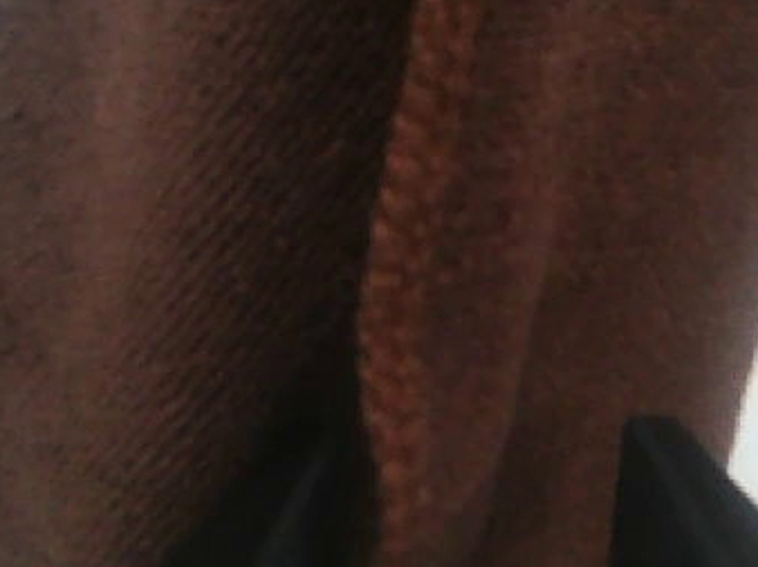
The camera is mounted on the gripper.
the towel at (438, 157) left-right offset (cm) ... 0.4 to the left
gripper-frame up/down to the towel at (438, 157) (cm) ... 4.3 up
